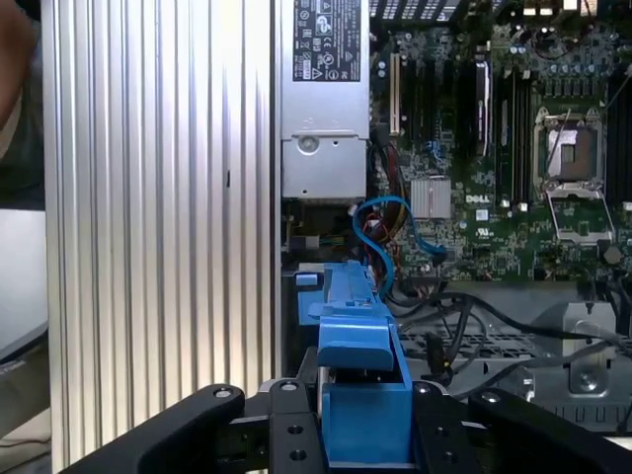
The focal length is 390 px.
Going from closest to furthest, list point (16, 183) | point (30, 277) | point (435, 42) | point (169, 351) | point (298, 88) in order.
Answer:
point (298, 88)
point (435, 42)
point (169, 351)
point (30, 277)
point (16, 183)

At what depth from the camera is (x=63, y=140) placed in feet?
1.485

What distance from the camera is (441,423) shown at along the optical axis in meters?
0.097

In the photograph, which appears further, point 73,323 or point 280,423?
point 73,323

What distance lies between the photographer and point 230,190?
17.87 inches

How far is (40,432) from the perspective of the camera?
611mm

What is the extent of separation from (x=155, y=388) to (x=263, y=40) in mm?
426

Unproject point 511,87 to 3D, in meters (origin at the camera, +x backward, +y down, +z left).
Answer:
(-0.415, -0.166, -0.209)

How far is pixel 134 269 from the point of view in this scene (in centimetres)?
45.4

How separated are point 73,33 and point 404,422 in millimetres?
549

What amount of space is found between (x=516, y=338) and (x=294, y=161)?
0.319 meters

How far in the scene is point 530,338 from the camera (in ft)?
1.383

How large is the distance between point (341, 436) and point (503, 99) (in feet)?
1.391

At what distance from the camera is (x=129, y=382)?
459 millimetres

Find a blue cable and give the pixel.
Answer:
[380,198]

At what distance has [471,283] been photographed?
45.0 cm

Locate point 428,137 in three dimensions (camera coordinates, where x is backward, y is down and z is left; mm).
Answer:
(-431, -115, -124)

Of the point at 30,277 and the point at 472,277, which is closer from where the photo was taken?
the point at 472,277
